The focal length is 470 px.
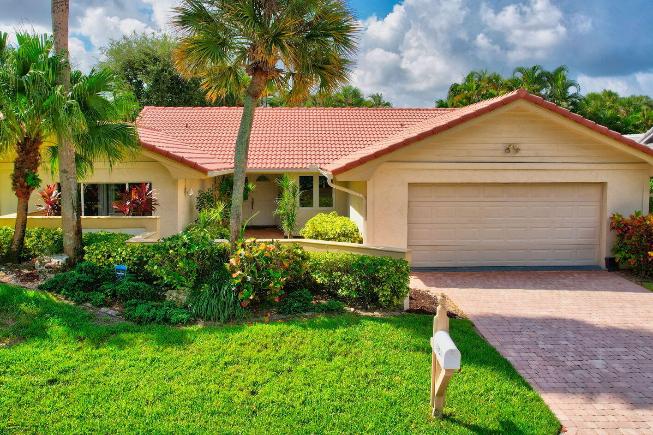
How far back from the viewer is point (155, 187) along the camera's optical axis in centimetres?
1327

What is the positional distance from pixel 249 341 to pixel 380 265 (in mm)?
2757

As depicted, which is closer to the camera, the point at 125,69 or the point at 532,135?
the point at 532,135

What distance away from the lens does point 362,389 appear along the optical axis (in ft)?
18.2

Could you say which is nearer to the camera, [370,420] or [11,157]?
[370,420]

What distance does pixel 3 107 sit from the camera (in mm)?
8625

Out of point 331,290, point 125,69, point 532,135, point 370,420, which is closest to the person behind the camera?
point 370,420

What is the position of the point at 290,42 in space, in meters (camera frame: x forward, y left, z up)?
(8.50, 0.66, 3.21)

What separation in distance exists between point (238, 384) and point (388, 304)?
11.5 ft

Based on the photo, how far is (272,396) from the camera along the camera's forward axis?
17.4 ft

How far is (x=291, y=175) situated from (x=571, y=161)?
9294 mm

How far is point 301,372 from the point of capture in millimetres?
5898

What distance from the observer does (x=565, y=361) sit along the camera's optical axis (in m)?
6.65

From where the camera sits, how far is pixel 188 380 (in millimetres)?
5605

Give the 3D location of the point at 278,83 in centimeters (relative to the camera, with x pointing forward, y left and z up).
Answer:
(930, 97, 269)

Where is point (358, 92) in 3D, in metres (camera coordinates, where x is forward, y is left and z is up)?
(46.17, -3.10, 12.39)

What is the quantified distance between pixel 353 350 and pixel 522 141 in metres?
7.78

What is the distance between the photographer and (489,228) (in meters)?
12.1

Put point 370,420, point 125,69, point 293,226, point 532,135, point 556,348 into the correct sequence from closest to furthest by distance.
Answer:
point 370,420
point 556,348
point 532,135
point 293,226
point 125,69

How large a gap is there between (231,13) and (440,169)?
611 cm

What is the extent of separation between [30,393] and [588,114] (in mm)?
35398

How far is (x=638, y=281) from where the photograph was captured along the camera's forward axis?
1108 cm
